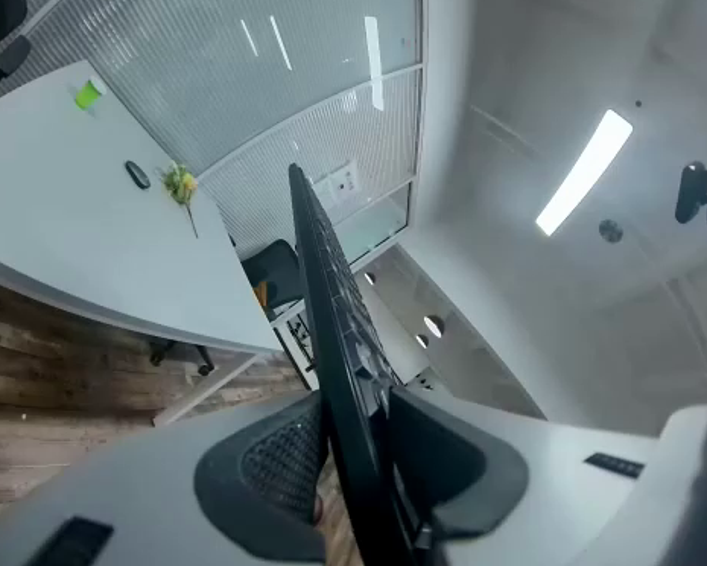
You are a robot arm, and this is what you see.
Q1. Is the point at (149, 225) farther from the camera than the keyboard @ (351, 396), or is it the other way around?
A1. The point at (149, 225) lies farther out.

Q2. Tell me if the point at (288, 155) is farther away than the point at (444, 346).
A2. No

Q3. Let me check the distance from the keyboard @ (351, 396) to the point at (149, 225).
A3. Approximately 0.681 m.

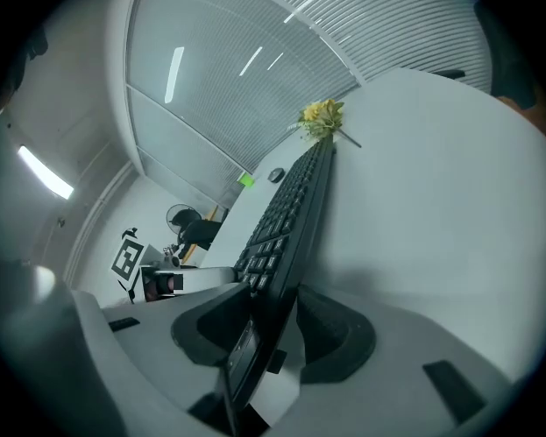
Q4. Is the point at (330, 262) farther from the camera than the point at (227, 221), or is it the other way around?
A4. The point at (227, 221) lies farther out.

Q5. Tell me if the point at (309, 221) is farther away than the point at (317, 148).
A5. No

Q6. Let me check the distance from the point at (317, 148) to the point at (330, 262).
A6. Approximately 0.210 m.

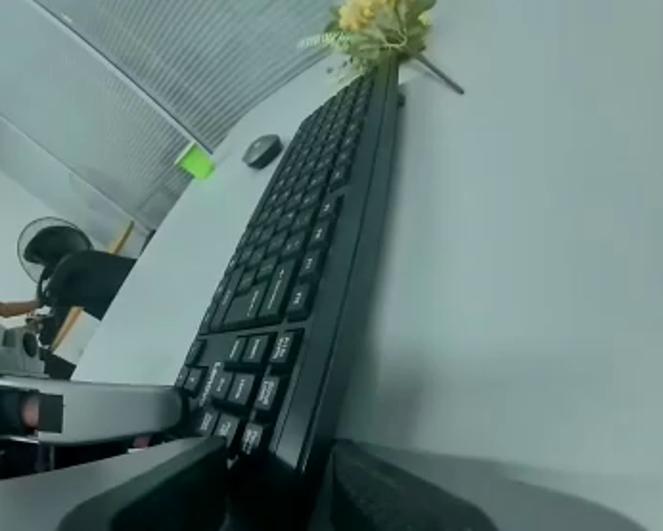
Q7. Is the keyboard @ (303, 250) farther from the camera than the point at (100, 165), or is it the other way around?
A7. The point at (100, 165) lies farther out.

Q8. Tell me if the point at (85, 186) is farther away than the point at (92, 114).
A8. Yes

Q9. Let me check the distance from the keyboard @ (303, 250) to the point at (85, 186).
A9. Approximately 2.198 m.

